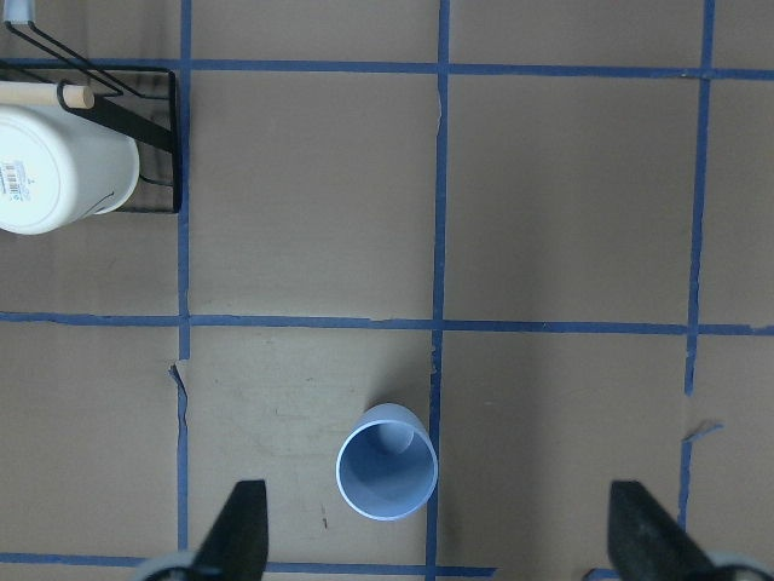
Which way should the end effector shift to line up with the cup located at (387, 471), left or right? left
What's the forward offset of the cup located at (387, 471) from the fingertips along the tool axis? 0.342 metres
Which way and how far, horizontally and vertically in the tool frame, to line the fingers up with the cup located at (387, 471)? left: 0.018 metres / down: 0.146 metres
